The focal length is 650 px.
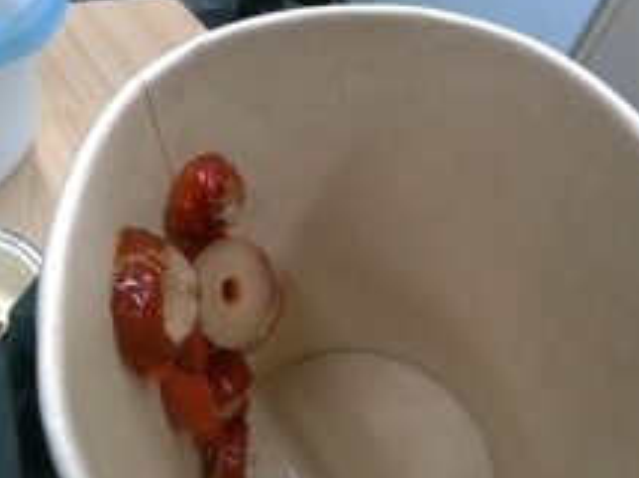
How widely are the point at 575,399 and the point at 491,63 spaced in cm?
5.0

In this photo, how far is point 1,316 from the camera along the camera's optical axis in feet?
0.911

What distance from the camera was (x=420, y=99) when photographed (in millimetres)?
105

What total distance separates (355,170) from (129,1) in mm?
630

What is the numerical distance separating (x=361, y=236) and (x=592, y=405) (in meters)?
0.059

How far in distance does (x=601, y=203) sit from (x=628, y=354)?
0.79 inches

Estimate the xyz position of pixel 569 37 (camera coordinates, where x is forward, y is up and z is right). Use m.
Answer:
(1.436, 0.452, 0.555)

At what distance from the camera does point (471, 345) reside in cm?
14.1

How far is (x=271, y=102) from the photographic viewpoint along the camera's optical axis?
0.335 feet

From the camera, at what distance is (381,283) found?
0.487 ft

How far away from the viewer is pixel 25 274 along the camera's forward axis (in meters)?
0.275

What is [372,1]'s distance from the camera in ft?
6.048

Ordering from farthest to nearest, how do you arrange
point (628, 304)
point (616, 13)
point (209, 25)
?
point (209, 25) > point (616, 13) > point (628, 304)

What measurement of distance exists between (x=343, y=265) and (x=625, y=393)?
0.070 m

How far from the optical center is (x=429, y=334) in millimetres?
152

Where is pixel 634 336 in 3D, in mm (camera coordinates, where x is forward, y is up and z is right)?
(85, -12, 40)

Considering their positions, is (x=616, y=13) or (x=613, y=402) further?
(x=616, y=13)

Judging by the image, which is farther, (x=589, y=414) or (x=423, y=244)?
(x=423, y=244)

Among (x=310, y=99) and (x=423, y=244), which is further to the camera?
(x=423, y=244)

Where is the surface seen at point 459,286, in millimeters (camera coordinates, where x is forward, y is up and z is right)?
(133, -9, 28)

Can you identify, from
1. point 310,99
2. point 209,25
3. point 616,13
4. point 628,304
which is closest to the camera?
point 628,304

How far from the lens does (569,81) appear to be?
0.087 metres

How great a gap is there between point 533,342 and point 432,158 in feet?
0.118
